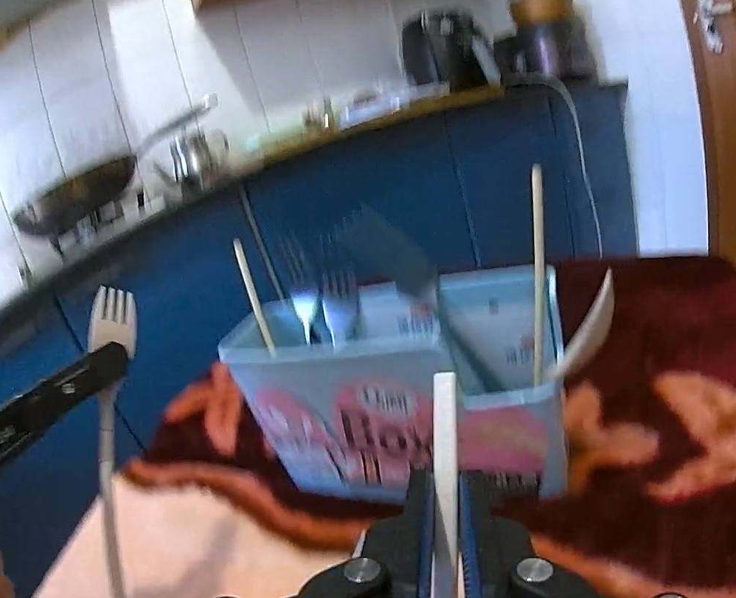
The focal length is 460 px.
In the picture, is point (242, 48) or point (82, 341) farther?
point (242, 48)

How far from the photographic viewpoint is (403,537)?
0.085 metres

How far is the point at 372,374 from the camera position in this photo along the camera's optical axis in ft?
0.695

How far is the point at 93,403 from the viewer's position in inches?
27.60

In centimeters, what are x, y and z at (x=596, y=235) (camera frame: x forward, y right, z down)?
(130.1, 71.4, -22.2)

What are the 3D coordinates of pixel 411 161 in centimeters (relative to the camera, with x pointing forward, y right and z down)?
(93.4, 8.5, -29.6)

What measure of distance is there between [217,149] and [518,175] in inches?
31.46

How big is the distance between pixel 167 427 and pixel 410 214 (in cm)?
68.7

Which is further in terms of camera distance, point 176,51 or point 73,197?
point 176,51

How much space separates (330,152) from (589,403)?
2.339 ft

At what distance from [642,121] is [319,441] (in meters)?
1.506

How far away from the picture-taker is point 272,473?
12.48 inches

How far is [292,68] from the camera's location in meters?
1.251

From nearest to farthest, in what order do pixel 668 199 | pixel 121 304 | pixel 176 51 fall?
pixel 121 304 → pixel 176 51 → pixel 668 199

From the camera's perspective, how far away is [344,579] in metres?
0.071

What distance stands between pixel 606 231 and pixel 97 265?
1.400m

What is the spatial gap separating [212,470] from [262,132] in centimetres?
112.9

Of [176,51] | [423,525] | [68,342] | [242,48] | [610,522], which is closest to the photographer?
[423,525]

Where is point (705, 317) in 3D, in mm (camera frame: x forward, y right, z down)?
(299, 276, 6)

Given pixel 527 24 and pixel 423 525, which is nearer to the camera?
pixel 423 525

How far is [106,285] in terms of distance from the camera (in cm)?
68.8

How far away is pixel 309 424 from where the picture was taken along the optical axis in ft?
0.818

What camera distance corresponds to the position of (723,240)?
41.60 inches
